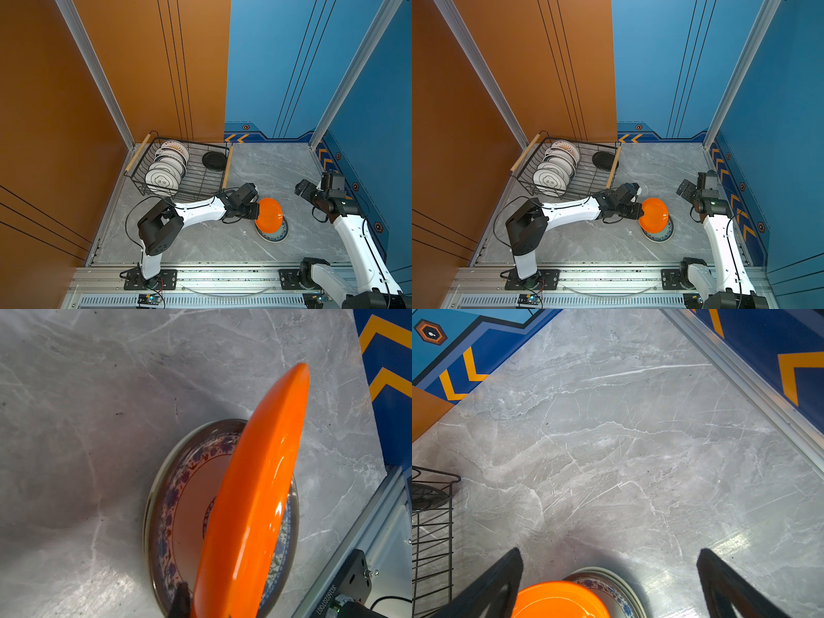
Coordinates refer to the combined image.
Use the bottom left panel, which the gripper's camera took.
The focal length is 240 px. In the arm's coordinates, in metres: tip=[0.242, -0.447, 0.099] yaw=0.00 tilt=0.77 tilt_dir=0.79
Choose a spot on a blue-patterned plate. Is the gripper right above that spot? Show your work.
Blue-patterned plate: pixel (183, 509)
Spot straight below the gripper: (127, 546)
Offset right in the image ≈ 0.028 m
Offset up in the image ≈ 0.024 m
Image right, in the arm's axes = (cos(yaw), sin(yaw)) = (cos(0.00), sin(0.00)) = (1.000, 0.000)
Image up, in the arm's axes = (-sin(yaw), cos(yaw)) = (0.000, 1.000)
Move = offset right · image right + offset up · image up = 0.028 · (1.000, 0.000) + 0.024 · (0.000, 1.000) = (0.028, 0.024) m
Goal = tip + move = (0.242, -0.447) + (0.028, 0.024) = (0.270, -0.423) m
Length of the move = √(0.028² + 0.024²) = 0.037 m
Lined up (within 0.02 m)? 0.037 ≥ 0.02, so no
